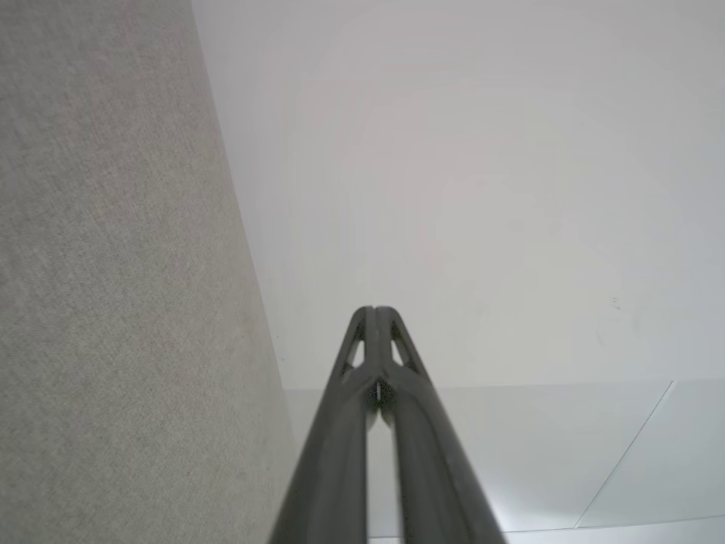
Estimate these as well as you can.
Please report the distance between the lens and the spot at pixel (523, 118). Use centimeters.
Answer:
46.4
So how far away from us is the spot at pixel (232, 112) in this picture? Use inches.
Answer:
20.0
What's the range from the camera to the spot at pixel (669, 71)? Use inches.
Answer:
16.1
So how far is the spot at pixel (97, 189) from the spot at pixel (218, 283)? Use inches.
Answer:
5.9
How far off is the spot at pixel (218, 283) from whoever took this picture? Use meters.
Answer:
0.329
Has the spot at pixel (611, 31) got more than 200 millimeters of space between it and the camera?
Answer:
yep
